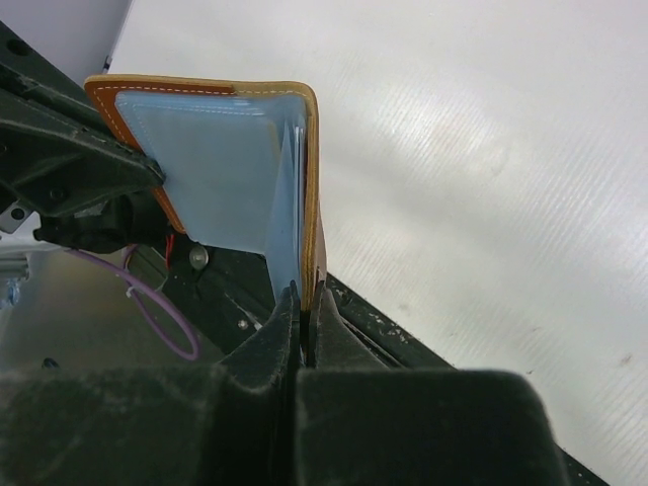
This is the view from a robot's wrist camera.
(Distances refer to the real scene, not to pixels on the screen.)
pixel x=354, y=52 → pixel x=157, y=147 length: 299 mm
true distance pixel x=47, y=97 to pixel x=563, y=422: 397 mm
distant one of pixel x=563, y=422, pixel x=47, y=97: Pixel x=563, y=422
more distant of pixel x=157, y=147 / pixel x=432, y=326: Pixel x=432, y=326
